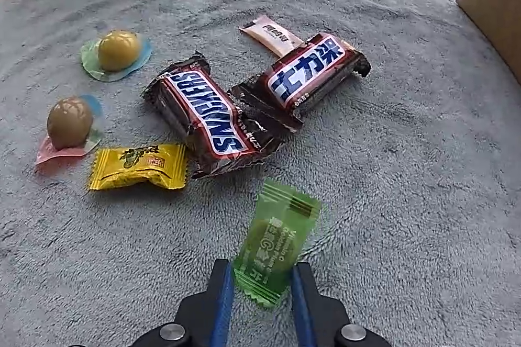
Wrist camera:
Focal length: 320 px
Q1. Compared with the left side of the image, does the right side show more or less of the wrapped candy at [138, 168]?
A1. Less

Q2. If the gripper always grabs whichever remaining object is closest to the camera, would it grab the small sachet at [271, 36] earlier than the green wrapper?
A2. No

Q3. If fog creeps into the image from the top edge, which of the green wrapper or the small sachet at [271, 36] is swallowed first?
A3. The small sachet

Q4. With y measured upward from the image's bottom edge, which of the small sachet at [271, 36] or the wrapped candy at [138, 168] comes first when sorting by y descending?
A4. The small sachet

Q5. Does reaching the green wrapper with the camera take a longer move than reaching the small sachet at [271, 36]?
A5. No

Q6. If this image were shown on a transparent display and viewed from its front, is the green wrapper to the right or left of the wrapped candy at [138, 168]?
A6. Right

